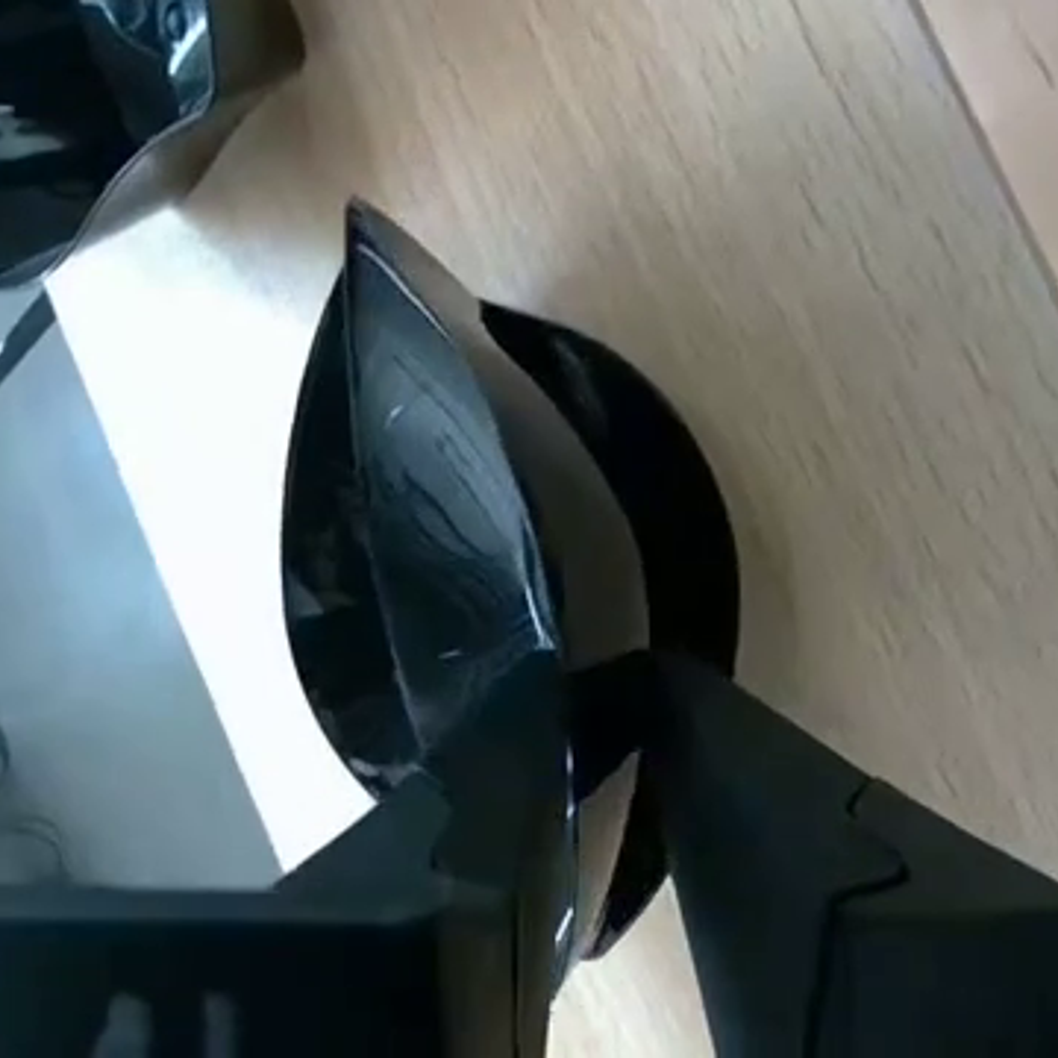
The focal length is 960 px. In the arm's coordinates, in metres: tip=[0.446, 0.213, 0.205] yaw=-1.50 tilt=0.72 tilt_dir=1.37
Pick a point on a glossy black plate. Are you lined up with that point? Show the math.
Glossy black plate: at (430, 545)
Where the gripper would land if it went straight down: (773, 637)
Offset right in the picture ~ -0.023 m
Offset up in the picture ~ 0.018 m
Picture right, in the arm's axes = (cos(yaw), sin(yaw)) = (cos(-1.50), sin(-1.50)) = (0.071, -0.997)
Picture up, in the arm's axes = (-sin(yaw), cos(yaw)) = (0.997, 0.071)
Move = offset right * picture right + offset up * picture up = -0.023 * (0.071, -0.997) + 0.018 * (0.997, 0.071) = (0.016, 0.024) m
New position = tip + move = (0.446, 0.213) + (0.016, 0.024) = (0.462, 0.237) m
Length of the move = sqrt(0.016**2 + 0.024**2) = 0.029 m
Lined up (within 0.02 m)? 0.029 >= 0.02, so no
